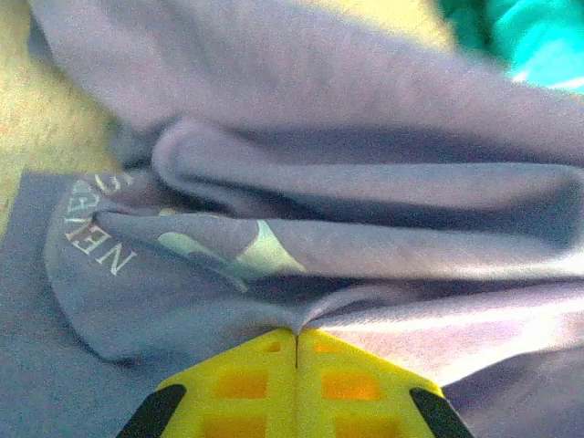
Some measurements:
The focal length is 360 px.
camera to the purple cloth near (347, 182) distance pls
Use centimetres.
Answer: 11.8 centimetres
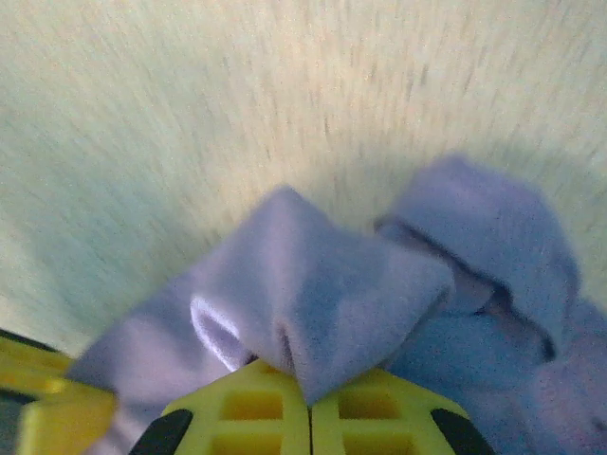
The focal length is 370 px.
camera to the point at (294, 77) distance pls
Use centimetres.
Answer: 21.5 centimetres
